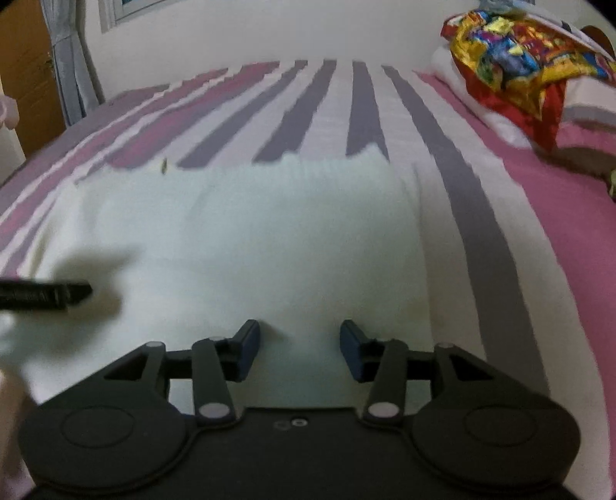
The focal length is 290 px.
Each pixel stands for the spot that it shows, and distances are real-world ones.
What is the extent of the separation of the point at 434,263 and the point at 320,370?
111 millimetres

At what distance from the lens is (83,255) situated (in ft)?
0.68

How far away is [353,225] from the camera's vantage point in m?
0.21

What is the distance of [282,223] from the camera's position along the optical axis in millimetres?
219

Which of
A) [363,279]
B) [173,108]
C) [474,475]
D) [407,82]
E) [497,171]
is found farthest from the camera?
[407,82]

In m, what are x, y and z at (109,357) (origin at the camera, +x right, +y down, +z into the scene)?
(-0.122, 0.061, 0.142)

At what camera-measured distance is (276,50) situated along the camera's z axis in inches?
33.93

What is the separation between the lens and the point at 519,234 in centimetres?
20.6

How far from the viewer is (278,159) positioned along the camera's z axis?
302mm

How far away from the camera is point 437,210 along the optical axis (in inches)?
9.01

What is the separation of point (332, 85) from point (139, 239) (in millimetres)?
559

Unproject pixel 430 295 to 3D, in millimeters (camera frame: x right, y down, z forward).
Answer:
(81, 22, 169)

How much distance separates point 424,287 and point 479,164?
0.23m

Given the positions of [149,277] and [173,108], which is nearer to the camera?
[149,277]

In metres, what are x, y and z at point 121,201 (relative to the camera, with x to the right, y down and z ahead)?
(-0.196, -0.063, 0.258)

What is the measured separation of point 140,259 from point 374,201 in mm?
196

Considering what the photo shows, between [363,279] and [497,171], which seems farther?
[497,171]

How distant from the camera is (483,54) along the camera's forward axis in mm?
367

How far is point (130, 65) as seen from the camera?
886mm

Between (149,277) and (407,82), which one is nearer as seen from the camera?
(149,277)

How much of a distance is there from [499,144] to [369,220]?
332 mm

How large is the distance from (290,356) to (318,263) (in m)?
0.07

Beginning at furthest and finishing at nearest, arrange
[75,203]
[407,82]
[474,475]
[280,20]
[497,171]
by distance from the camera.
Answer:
[280,20] → [407,82] → [497,171] → [75,203] → [474,475]
